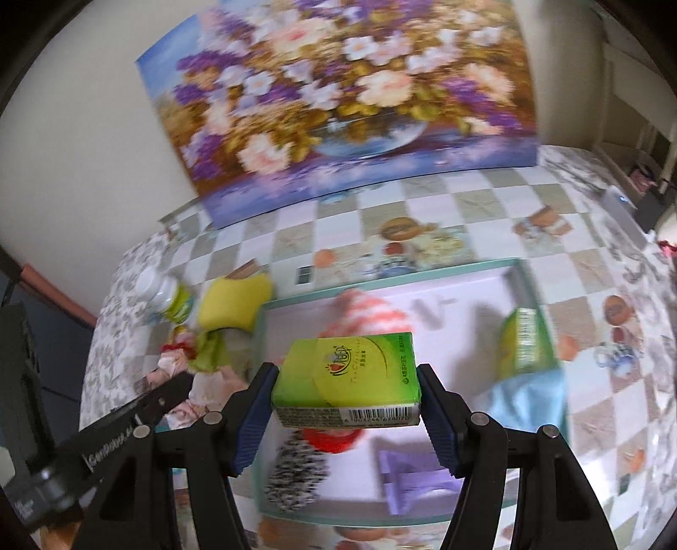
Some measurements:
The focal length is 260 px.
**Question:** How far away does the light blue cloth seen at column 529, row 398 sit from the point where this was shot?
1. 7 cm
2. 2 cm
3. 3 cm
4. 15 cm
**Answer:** 4.

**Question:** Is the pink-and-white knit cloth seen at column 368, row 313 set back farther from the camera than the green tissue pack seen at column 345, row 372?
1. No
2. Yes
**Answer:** 2.

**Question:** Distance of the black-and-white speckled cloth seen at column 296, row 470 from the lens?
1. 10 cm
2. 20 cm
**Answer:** 2.

